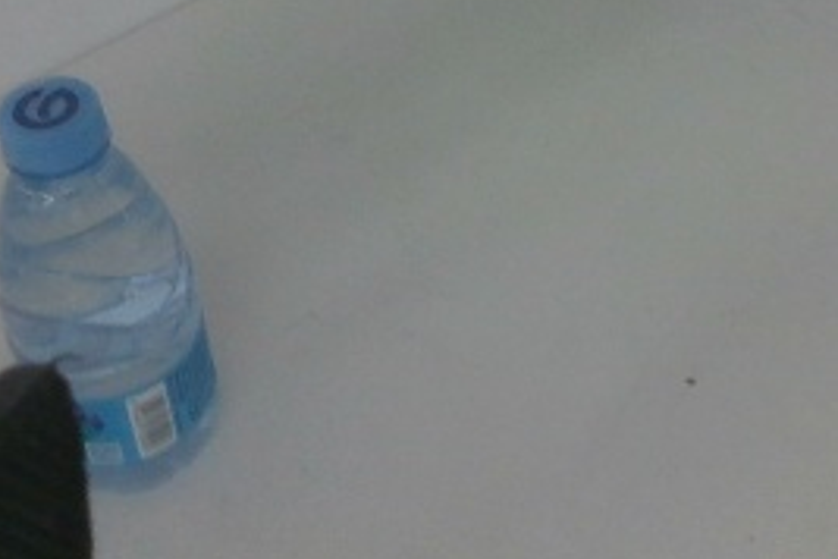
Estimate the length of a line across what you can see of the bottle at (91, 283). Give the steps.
Actual span: about 6.2 cm
Edges: (2, 304), (189, 260)
Apparent span = sqrt((189 - 2)^2 + (304 - 260)^2) = 192 px
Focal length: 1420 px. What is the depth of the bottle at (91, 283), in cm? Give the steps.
Distance from the camera = focal length * actual span / apparent span = 1420 * 6.2 / 192 = 45.9 cm
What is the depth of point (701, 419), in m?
0.536
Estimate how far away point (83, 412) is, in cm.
47.7
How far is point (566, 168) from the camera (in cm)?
64.6
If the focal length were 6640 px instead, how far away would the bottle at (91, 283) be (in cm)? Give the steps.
Distance from the camera = focal length * actual span / apparent span = 6640 * 6.2 / 192 = 214.4 cm
